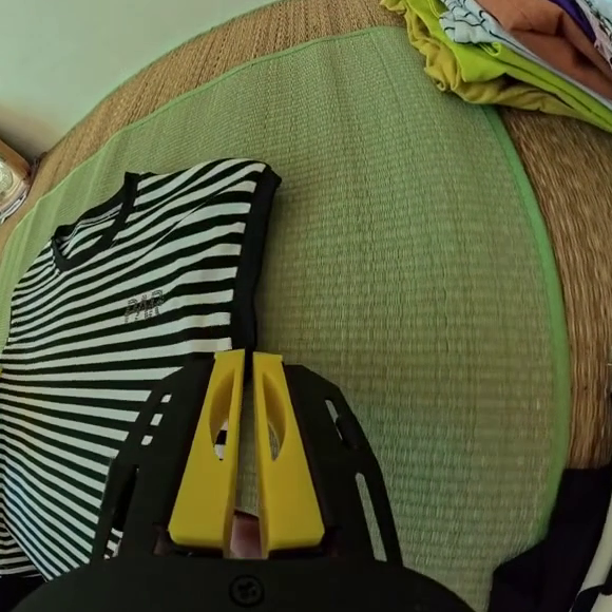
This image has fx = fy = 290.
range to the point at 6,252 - 53.6 cm
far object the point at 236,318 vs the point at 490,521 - the point at 236,318
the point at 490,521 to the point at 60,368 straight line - 42.8 cm
